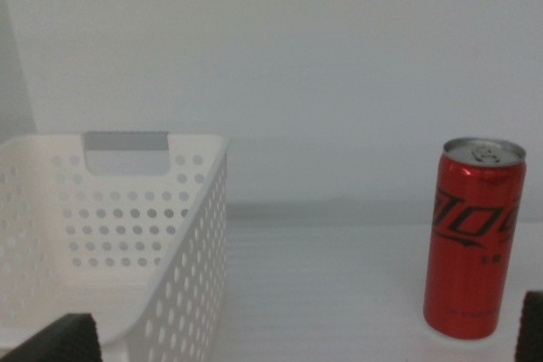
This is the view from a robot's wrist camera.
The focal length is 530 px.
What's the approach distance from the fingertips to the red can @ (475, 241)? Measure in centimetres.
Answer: Roughly 22.6 cm.
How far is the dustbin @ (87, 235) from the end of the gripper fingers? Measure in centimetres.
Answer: 39.0 cm, roughly.
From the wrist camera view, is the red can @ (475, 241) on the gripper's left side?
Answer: No
